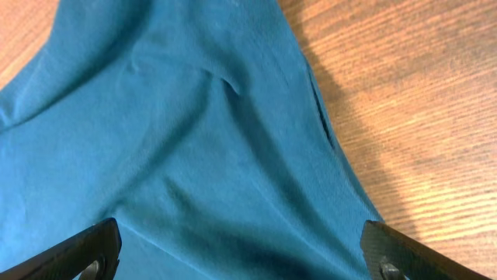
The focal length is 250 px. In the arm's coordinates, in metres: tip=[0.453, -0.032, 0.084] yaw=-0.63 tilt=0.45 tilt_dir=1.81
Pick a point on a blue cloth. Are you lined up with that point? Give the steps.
Blue cloth: pixel (166, 132)
Spot straight below the gripper: (291, 170)
Offset right in the picture ≈ -0.108 m
Offset up in the picture ≈ 0.021 m
Picture right, in the arm's axes = (cos(yaw), sin(yaw)) = (cos(-0.63), sin(-0.63)) = (0.808, -0.589)
Picture up, in the arm's axes = (-sin(yaw), cos(yaw)) = (0.589, 0.808)
Move = offset right · picture right + offset up · picture up = -0.108 · (0.808, -0.589) + 0.021 · (0.589, 0.808) = (-0.075, 0.081) m
Target = tip + move = (0.453, -0.032) + (-0.075, 0.081) = (0.378, 0.049) m
Length of the move = √((-0.075)² + 0.081²) = 0.110 m
Lined up (within 0.02 m)? 0.110 ≥ 0.02, so no
